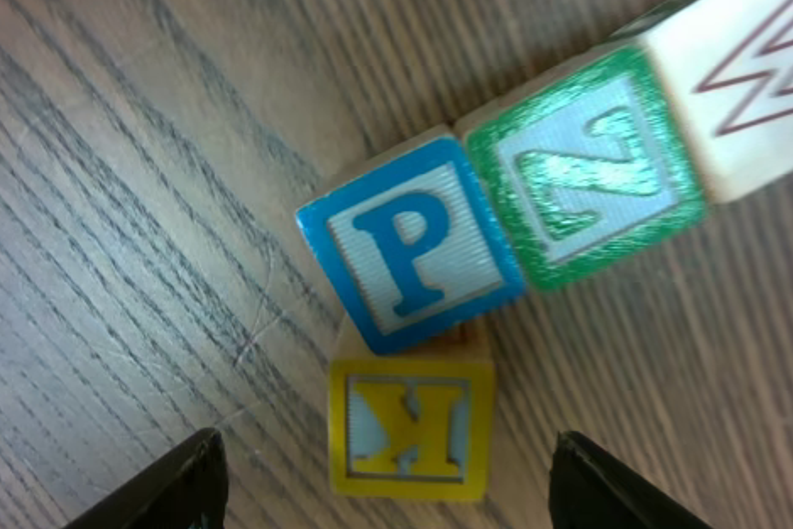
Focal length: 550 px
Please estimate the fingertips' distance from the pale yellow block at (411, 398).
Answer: 1.2 centimetres
